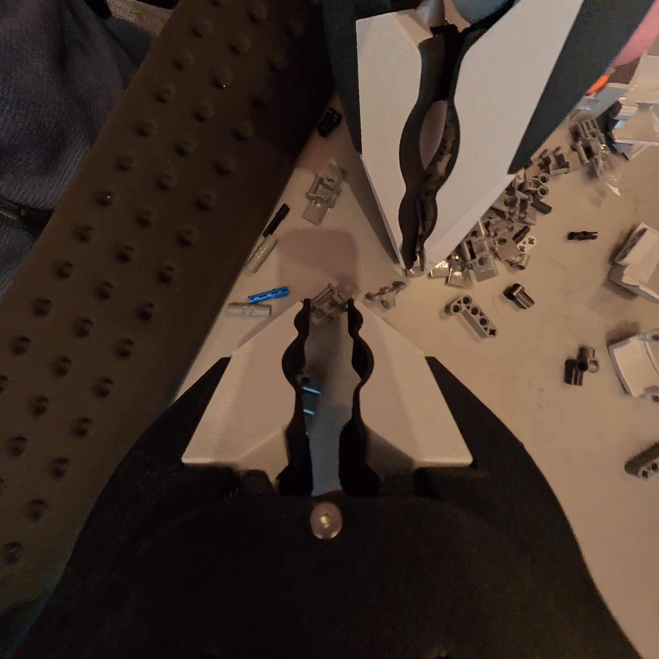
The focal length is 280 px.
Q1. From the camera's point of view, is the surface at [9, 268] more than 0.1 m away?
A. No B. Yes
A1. B.

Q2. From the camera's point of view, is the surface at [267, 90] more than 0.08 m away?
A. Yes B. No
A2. A.

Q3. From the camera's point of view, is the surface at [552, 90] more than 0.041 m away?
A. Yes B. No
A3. A.

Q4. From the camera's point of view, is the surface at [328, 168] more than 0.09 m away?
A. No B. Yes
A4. B.

